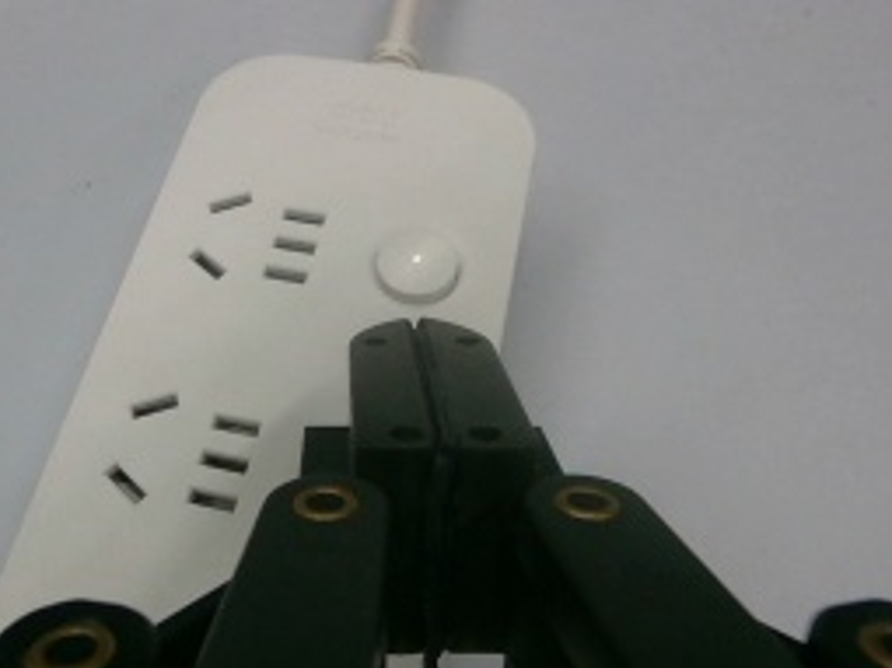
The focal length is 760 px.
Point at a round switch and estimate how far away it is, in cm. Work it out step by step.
Location: (418, 267)
Edges: (376, 267), (459, 267)
Apparent size = 459 - 376 = 83 px
Real size ≈ 1.5 cm
Depth = focal length · real size / apparent size = 760 · 1.5 / 83 = 13.7 cm
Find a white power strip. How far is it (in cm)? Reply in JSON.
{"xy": [302, 334], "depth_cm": 13.3}
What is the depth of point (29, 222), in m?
0.185
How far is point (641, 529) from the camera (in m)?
0.073
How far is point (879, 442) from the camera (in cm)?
15.2
